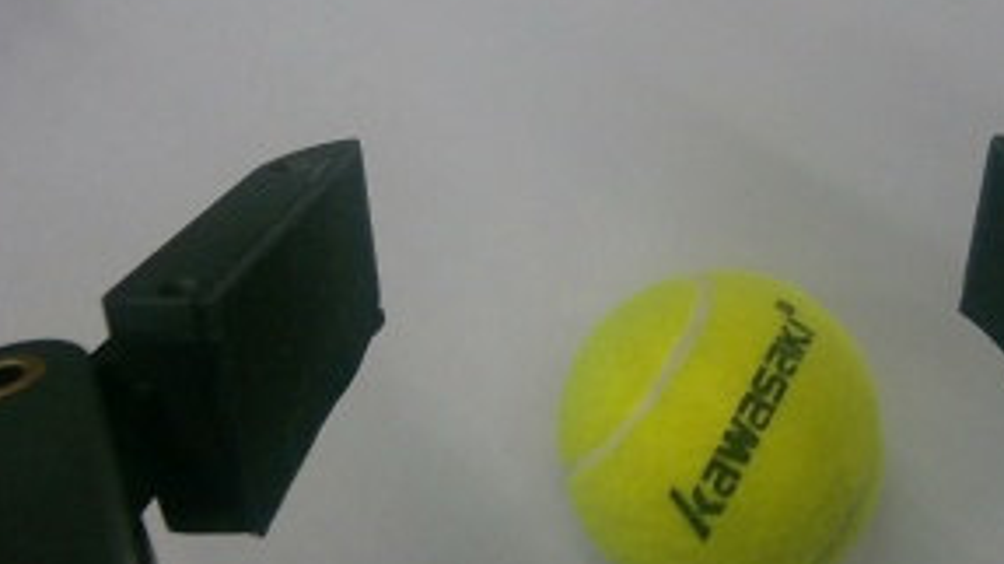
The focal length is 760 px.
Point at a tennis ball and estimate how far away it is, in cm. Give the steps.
Position in the image: (718, 429)
Opposite edges: (561, 441), (879, 441)
Size in the image = 879 - 561 = 318 px
Real size: about 5.9 cm
Distance = focal length * real size / size in the image = 760 * 5.9 / 318 = 14.1 cm
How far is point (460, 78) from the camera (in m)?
0.254
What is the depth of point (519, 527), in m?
0.189
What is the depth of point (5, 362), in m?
0.065
